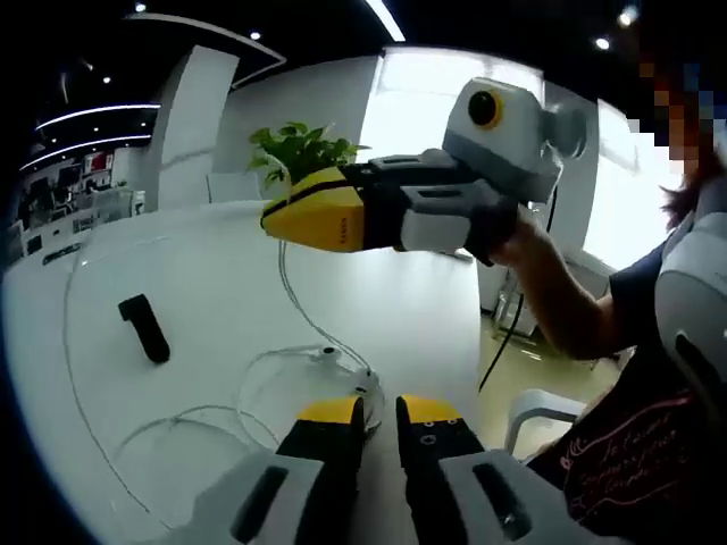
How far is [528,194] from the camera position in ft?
0.372

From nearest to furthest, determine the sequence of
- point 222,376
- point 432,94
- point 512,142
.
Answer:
point 512,142
point 222,376
point 432,94

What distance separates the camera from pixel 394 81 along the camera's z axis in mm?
1782

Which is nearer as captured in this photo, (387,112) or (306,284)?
(306,284)

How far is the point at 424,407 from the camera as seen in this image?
9.8 centimetres

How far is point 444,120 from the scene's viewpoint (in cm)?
178.0

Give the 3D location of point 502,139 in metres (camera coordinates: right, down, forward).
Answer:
(0.068, -0.079, 0.096)

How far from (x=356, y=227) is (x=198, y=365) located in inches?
5.23

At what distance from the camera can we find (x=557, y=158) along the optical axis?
0.097 metres

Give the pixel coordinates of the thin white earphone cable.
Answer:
(298, 298)

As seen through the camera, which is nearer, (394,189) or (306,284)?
(394,189)

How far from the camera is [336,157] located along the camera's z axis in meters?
0.730

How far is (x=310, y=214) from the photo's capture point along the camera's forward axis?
10.2 cm

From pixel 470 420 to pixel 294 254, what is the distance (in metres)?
0.338

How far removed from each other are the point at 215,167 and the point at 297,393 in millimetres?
4095

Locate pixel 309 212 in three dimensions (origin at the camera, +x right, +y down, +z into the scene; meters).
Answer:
(-0.029, -0.033, 0.101)

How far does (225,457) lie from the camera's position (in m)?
0.073

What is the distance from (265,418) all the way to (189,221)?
653mm
